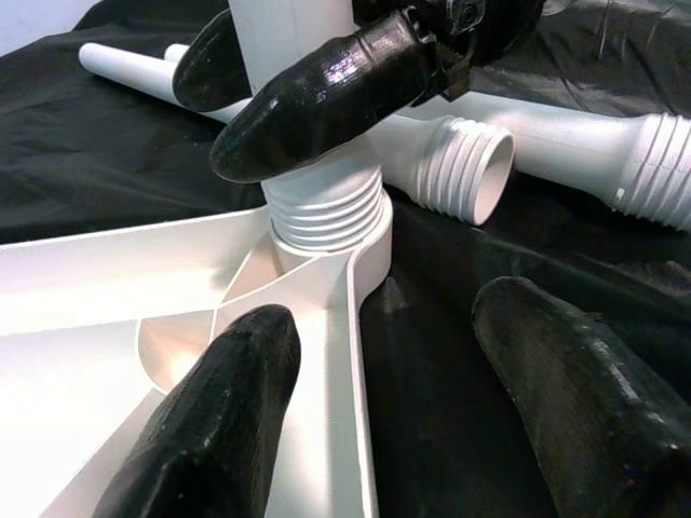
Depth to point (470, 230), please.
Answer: 24 cm.
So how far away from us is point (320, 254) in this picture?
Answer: 19 cm.
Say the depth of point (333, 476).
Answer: 15 cm.
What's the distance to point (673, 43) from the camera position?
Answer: 35 cm.
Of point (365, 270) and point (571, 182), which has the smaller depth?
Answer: Point (365, 270).
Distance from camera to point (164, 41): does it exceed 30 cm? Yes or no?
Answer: Yes.
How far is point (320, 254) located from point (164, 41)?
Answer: 40 cm.
